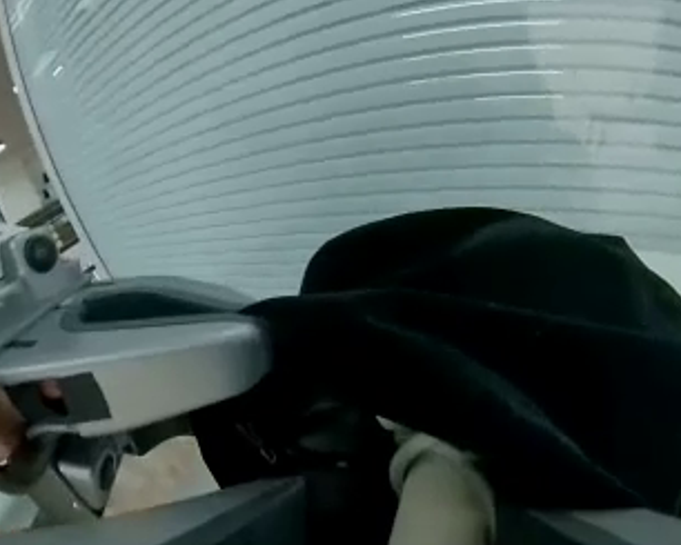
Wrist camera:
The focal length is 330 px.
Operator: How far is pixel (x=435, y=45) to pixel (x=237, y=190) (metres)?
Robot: The distance is about 0.308 metres.
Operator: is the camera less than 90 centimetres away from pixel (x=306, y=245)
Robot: yes
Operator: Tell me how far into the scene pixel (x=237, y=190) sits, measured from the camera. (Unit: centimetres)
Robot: 46.8 centimetres from the camera.
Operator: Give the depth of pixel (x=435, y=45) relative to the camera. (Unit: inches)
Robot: Somewhere near 11.1 inches.
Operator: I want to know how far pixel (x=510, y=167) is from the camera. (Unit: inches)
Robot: I'd estimate 12.0 inches.
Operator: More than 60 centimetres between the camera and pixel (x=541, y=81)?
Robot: no
